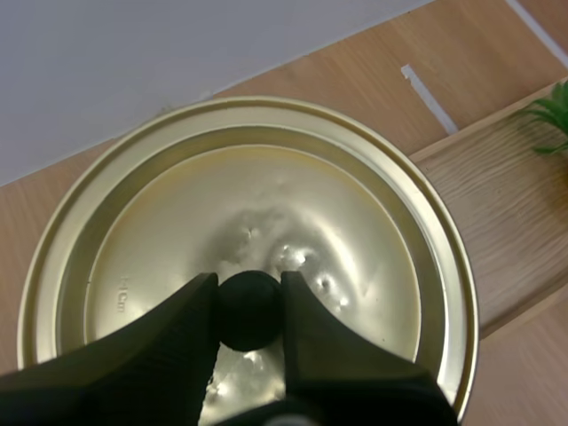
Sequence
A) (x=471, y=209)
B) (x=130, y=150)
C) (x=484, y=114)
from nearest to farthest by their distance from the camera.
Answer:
(x=130, y=150)
(x=471, y=209)
(x=484, y=114)

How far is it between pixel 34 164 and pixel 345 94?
292mm

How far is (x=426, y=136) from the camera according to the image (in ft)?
1.096

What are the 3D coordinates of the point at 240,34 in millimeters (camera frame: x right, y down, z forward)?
(-51, -182, 351)

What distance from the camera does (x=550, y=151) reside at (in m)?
0.324

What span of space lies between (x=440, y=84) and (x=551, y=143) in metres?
0.119

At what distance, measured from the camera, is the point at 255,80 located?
1.120 feet

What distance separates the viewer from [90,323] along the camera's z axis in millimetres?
144

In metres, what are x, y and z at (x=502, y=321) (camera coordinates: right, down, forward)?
(0.169, 0.087, 0.272)

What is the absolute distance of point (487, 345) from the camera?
25.8 cm

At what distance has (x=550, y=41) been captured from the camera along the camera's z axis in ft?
1.233

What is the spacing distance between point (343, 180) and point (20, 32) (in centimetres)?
37.9

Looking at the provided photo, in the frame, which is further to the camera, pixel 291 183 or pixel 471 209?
pixel 471 209

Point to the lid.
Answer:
(355, 231)

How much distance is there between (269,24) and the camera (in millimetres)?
353

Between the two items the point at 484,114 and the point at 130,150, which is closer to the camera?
the point at 130,150

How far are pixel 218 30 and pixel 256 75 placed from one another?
0.213 ft

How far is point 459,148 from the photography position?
0.321m
